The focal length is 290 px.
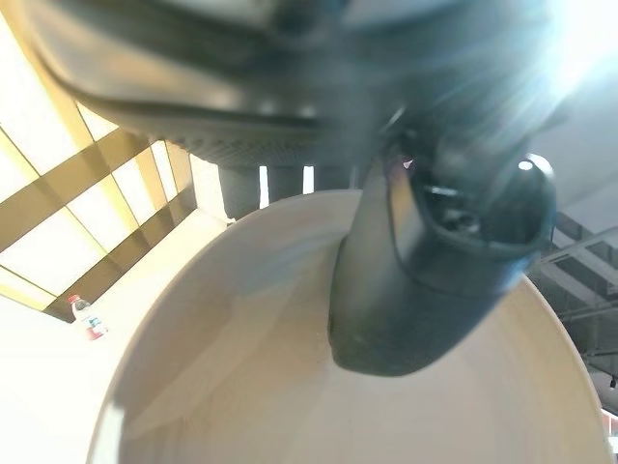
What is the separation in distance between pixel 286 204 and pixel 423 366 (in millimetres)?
65

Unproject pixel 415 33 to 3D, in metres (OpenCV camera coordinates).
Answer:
(0.016, -0.036, 0.050)

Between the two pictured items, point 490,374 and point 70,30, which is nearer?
point 70,30

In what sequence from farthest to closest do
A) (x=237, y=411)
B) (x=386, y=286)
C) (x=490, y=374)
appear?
(x=490, y=374) > (x=237, y=411) > (x=386, y=286)

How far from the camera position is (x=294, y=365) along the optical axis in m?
0.107

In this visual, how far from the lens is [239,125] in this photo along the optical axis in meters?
0.064

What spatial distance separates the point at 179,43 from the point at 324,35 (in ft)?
0.084

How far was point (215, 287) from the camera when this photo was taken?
9.6 cm

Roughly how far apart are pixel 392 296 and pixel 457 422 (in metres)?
0.094

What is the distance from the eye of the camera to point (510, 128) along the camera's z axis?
63 millimetres

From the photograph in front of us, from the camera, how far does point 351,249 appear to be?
7.9 centimetres

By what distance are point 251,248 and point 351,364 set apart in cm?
5.0

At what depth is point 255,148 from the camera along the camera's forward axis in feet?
0.243

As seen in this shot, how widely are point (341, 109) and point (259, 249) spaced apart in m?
0.053

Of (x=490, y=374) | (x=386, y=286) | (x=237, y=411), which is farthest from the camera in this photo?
(x=490, y=374)

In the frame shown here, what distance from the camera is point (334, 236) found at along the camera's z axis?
4.05 inches

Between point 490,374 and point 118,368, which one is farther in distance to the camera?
point 490,374

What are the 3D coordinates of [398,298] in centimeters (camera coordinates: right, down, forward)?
(1.7, 1.2, 6.7)

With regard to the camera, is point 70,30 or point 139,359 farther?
point 139,359

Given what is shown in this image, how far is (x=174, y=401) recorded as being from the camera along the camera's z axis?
3.57 inches

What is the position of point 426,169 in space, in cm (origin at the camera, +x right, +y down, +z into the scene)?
(2.1, -1.5, 5.9)

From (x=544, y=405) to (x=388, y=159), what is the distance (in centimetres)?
14.2

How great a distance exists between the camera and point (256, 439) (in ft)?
0.323
